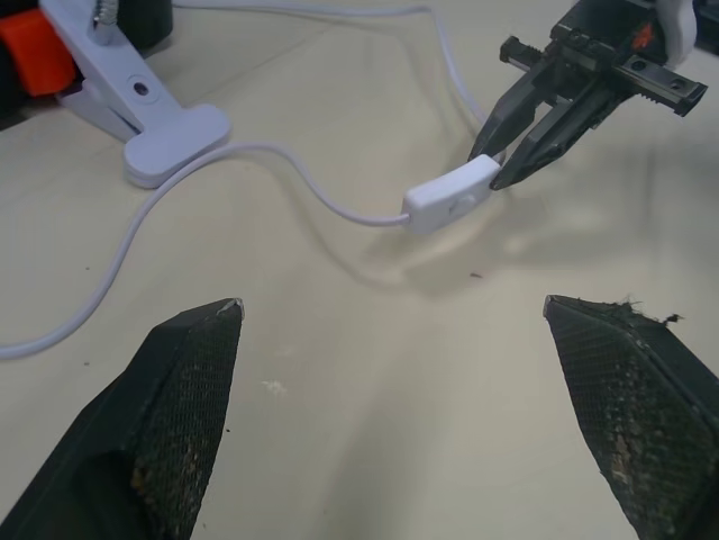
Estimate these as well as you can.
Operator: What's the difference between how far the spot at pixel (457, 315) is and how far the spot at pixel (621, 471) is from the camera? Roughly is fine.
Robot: Approximately 16 cm
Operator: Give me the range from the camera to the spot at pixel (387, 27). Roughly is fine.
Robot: Approximately 41 cm
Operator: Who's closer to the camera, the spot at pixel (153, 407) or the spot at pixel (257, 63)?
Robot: The spot at pixel (153, 407)
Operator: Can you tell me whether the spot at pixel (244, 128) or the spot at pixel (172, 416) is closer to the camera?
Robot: The spot at pixel (172, 416)
